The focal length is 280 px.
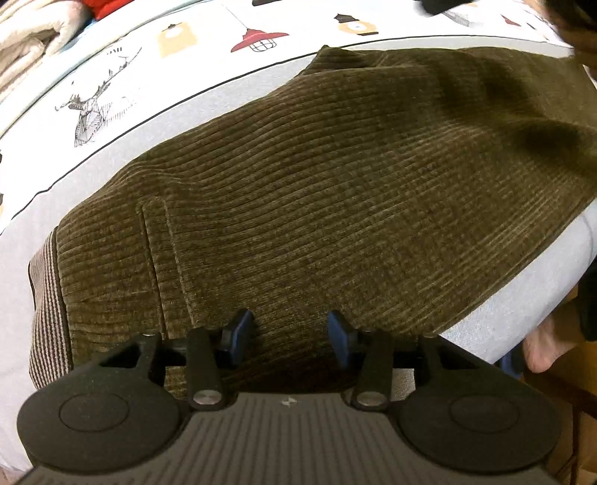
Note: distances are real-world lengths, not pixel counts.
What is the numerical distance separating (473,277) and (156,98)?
346 mm

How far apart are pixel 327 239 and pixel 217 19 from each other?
1.327 feet

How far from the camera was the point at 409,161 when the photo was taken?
0.182 m

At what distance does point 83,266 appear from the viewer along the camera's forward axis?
0.145 meters

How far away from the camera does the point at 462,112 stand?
0.642ft

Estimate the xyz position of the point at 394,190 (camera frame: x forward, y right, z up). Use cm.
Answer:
(17.4, 6.8, 3.9)

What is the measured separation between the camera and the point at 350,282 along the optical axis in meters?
0.152

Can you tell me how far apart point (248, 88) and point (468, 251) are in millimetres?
244

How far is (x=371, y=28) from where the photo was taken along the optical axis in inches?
10.76

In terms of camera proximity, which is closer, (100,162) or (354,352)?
(354,352)

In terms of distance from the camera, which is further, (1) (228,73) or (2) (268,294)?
(1) (228,73)

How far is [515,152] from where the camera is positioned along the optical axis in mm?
185

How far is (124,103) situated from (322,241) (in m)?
0.296

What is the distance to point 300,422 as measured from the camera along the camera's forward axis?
5.4 cm

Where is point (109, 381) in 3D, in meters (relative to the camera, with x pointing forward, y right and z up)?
(0.058, -0.051, -0.037)

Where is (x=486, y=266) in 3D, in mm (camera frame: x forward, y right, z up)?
(157, 134, -12)

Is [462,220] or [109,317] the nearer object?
[109,317]

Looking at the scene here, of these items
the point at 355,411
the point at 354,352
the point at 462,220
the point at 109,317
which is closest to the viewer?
the point at 355,411

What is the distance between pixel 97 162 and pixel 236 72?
178 millimetres

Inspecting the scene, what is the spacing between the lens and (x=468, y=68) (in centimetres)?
19.4

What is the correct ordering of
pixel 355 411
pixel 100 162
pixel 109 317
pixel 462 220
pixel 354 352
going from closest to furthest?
pixel 355 411 → pixel 354 352 → pixel 109 317 → pixel 462 220 → pixel 100 162

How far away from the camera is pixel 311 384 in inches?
5.46

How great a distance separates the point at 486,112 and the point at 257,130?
0.219 metres
